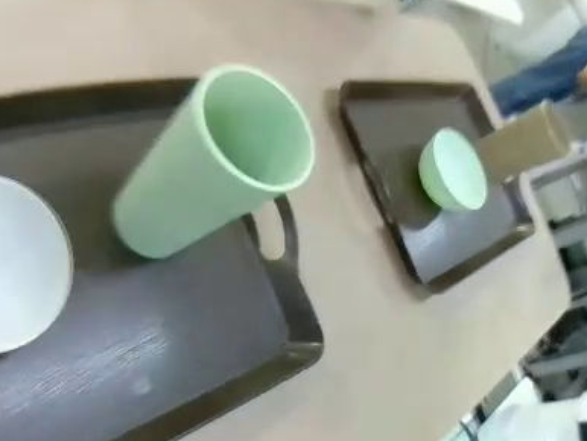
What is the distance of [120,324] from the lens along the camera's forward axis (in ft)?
1.374

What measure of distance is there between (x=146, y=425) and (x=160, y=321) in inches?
3.48

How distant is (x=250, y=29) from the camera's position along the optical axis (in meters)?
0.675

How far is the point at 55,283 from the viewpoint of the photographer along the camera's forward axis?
1.166 feet

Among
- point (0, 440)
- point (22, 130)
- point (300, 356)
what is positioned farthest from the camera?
point (300, 356)

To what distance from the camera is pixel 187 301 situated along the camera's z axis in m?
0.475

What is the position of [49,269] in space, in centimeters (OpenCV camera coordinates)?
(-17.0, 3.0, 35.8)

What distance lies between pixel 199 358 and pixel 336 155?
348 millimetres

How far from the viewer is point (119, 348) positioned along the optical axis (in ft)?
1.345

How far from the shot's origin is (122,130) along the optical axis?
1.571 ft

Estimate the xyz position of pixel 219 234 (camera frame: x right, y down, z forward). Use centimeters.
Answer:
(-7.1, 1.3, 52.7)

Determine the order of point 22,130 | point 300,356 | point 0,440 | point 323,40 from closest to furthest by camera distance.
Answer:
point 0,440 < point 22,130 < point 300,356 < point 323,40

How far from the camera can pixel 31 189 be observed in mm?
397

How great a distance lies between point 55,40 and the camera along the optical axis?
456mm

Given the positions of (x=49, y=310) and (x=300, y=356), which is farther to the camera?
(x=300, y=356)

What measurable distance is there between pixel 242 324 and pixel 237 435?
103mm

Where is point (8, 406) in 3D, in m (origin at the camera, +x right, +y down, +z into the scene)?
(-0.198, 0.120, 0.328)

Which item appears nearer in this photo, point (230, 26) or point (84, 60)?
point (84, 60)

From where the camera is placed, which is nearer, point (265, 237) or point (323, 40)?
point (265, 237)

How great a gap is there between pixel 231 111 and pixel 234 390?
237mm

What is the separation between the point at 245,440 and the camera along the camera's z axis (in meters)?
0.470

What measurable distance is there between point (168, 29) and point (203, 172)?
0.304m

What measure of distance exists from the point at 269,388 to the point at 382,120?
42.6cm
